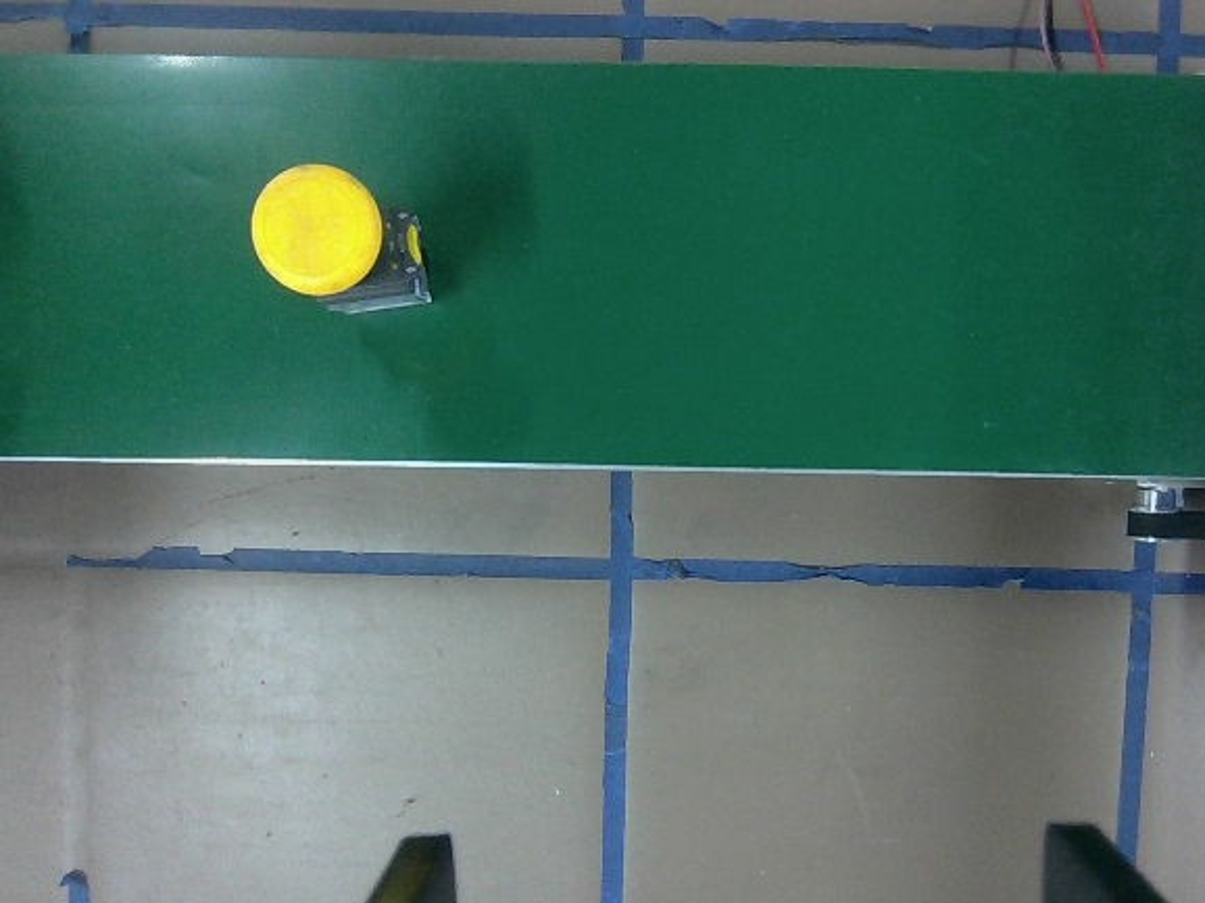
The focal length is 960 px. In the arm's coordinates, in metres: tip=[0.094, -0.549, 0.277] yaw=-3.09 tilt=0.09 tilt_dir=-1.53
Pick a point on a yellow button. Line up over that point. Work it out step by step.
Yellow button: pixel (317, 228)
Where the gripper would land: (701, 626)
Error right in the picture ≈ -0.123 m
Error up in the picture ≈ 0.148 m
Picture right, in the arm's axes = (cos(yaw), sin(yaw)) = (cos(-3.09), sin(-3.09)) = (-0.999, -0.052)
Picture up, in the arm's axes = (-sin(yaw), cos(yaw)) = (0.052, -0.999)
Move = error right * picture right + error up * picture up = -0.123 * (-0.999, -0.052) + 0.148 * (0.052, -0.999) = (0.131, -0.141) m
New position = tip + move = (0.094, -0.549) + (0.131, -0.141) = (0.225, -0.690) m
Distance to move = sqrt(0.131^2 + (-0.141)^2) = 0.192 m
Lined up already (within 0.02 m)? 0.192 >= 0.02, so no
